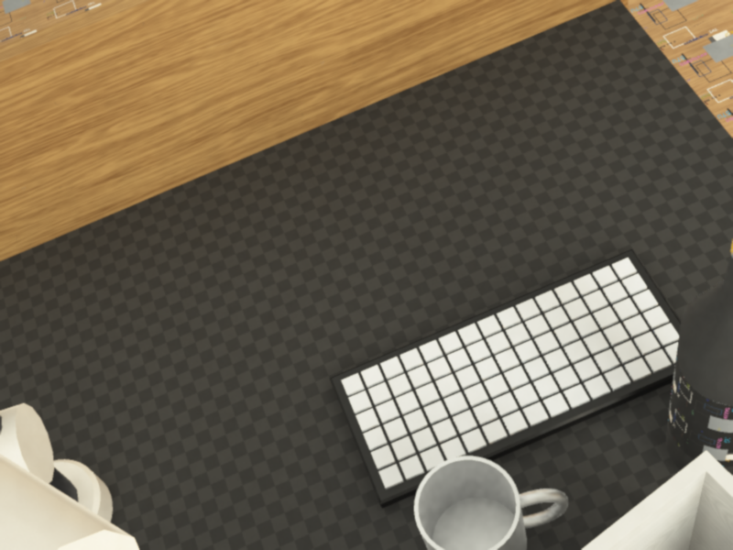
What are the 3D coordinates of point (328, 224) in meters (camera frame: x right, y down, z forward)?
(-0.038, -0.051, 1.045)

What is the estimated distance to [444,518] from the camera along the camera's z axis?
85.5cm

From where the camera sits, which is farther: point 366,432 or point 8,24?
point 8,24

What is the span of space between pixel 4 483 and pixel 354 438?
1.661 ft

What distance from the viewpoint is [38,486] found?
42.4 cm

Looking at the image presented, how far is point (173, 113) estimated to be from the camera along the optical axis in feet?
3.376

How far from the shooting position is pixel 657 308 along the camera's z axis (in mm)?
907

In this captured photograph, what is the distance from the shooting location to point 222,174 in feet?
3.630

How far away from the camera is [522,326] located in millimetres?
922

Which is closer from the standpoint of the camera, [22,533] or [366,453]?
[22,533]

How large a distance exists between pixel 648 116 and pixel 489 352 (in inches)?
12.28

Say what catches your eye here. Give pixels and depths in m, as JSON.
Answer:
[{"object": "mug", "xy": [478, 507], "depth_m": 0.855}]

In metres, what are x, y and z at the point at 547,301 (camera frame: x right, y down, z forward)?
(0.163, 0.023, 0.931)

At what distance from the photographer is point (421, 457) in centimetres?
87.7

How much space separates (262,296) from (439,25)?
33.4cm

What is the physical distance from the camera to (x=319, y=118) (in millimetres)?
1109

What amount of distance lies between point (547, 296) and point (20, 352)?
1.705ft

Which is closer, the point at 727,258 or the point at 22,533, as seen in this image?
the point at 22,533
